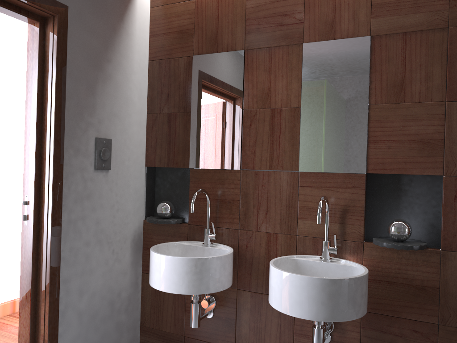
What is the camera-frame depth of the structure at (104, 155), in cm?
205.0
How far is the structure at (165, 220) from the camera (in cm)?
231.1
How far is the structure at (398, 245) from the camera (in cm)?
176.8
